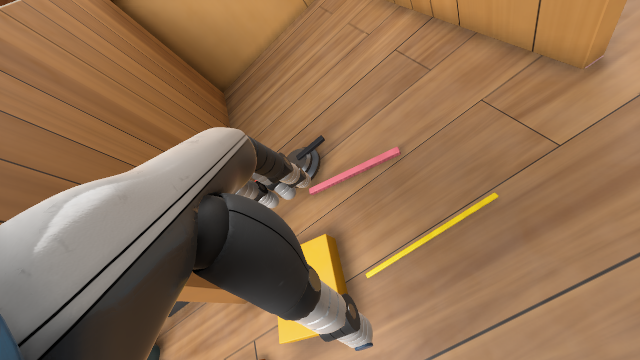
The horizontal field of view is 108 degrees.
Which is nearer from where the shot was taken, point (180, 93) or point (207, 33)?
point (180, 93)

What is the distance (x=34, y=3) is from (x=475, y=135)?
871 millimetres

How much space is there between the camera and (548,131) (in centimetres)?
32.0

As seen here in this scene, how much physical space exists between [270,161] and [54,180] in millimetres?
319

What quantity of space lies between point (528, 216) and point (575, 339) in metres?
0.13

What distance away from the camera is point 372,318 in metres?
0.34

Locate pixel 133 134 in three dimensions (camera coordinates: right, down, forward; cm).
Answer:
(-36.7, -9.0, 46.1)

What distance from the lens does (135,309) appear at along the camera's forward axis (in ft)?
0.21

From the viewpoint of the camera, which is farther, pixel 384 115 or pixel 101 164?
pixel 384 115

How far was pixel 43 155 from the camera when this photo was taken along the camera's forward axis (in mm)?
310

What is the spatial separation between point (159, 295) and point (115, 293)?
0.01 metres

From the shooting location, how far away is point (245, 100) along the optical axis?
0.90 m

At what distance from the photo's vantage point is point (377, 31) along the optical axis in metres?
0.63

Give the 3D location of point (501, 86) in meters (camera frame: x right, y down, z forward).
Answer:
(0.296, -0.152, 0.382)

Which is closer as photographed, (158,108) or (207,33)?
(158,108)

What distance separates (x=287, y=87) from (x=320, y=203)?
1.514ft

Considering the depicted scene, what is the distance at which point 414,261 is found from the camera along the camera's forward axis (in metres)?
0.34

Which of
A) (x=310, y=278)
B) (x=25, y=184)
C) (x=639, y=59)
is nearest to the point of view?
(x=310, y=278)

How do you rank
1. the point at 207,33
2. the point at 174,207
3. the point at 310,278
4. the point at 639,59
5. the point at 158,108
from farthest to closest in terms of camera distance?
the point at 207,33
the point at 158,108
the point at 639,59
the point at 310,278
the point at 174,207

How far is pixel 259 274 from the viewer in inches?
4.07

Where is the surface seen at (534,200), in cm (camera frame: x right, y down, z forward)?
(27.2, 2.6, 29.7)

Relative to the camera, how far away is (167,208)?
8.1 cm

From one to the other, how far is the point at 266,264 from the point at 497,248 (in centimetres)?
31.8
